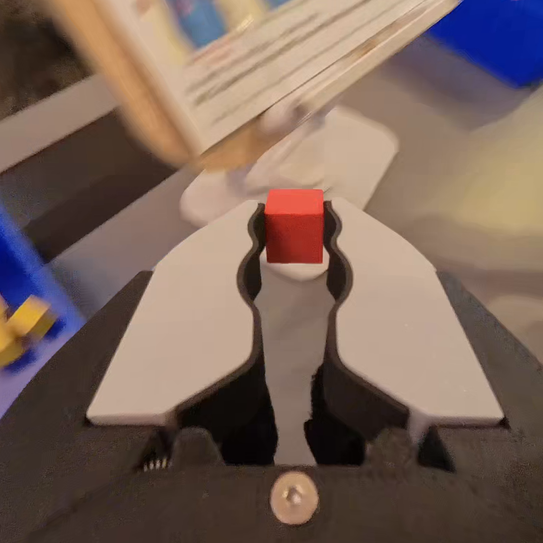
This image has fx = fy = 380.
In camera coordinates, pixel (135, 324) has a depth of 8.2cm.
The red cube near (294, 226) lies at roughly 12.7cm from the camera.
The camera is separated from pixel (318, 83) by 21.6cm.
